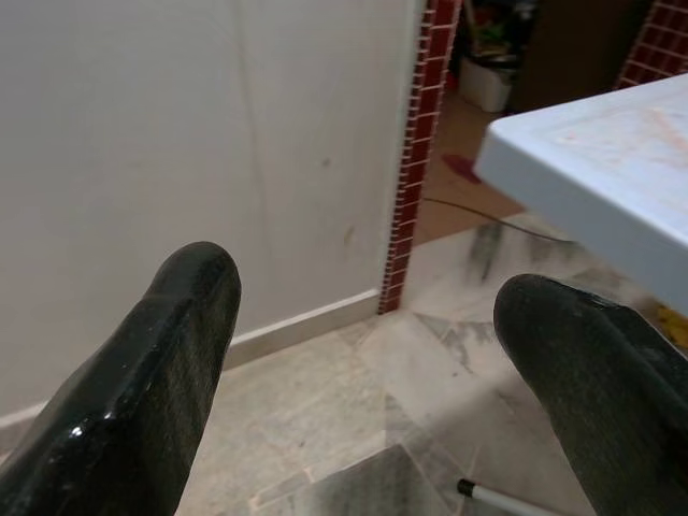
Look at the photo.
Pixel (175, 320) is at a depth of 0.069 m.
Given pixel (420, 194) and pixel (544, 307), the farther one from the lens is pixel (420, 194).
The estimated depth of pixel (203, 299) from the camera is 0.079 m.
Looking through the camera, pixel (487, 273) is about 1.269 m away.
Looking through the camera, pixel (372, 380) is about 0.983 m away.
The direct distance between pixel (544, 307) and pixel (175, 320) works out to 0.069 m.
